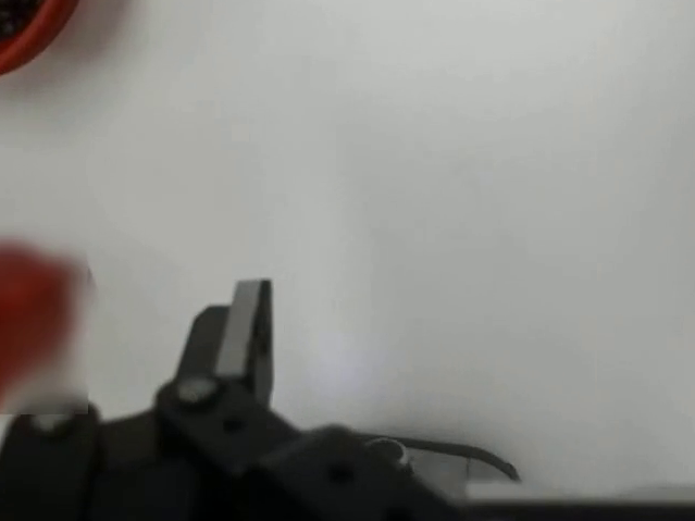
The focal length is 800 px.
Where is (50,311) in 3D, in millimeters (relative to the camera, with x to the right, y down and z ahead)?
(-166, 28, 446)

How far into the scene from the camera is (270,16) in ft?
1.29

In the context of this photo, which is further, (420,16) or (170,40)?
(170,40)

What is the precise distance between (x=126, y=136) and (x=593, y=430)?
29.4cm

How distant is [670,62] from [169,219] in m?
0.27

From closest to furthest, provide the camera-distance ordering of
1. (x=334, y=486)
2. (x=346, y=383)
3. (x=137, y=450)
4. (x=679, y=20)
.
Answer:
(x=334, y=486), (x=137, y=450), (x=679, y=20), (x=346, y=383)

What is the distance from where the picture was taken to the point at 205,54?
0.41 meters

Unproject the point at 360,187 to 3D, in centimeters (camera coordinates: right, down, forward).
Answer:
(0.7, -3.8, 40.9)

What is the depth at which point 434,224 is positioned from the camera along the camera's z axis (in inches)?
15.96

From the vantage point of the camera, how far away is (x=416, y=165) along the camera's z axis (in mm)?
398

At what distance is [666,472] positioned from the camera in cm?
41.5

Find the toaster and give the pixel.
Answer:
(439, 470)

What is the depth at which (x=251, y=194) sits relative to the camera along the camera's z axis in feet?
1.40

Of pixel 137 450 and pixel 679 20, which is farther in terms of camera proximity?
pixel 679 20

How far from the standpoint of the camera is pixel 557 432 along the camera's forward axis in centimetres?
42.4

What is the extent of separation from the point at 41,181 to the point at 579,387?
319mm

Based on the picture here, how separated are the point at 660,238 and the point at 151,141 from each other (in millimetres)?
266

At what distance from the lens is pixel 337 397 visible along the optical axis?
1.487 ft
